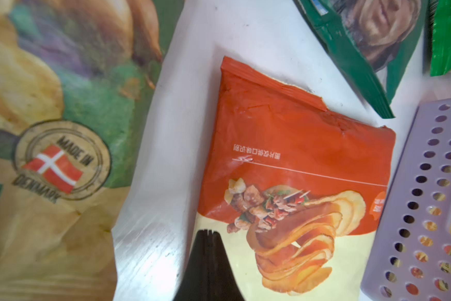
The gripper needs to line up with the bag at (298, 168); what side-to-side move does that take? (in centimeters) 6.1 centimetres to the right
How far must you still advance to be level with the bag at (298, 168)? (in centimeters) 3.4 centimetres
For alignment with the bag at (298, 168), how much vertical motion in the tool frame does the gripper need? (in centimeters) 2.2 centimetres up
